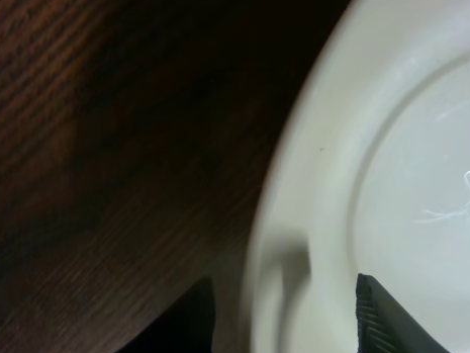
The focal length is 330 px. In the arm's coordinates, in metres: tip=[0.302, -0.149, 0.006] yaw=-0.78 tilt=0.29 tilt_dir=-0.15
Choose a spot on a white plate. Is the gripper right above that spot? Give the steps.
White plate: pixel (435, 190)
Spot straight below the gripper: (268, 271)
Gap right in the image ~ 0.058 m
Gap up in the image ~ 0.024 m
Image right, in the arm's axes = (cos(yaw), sin(yaw)) = (cos(-0.78), sin(-0.78)) = (0.711, -0.703)
Image up, in the arm's axes = (-sin(yaw), cos(yaw)) = (0.703, 0.711)
Move = gap right * image right + gap up * image up = 0.058 * (0.711, -0.703) + 0.024 * (0.703, 0.711) = (0.058, -0.024) m
Target = tip + move = (0.302, -0.149) + (0.058, -0.024) = (0.360, -0.173) m
Length of the move = sqrt(0.058**2 + (-0.024)**2) = 0.063 m
Lined up (within 0.02 m)? 0.063 >= 0.02, so no
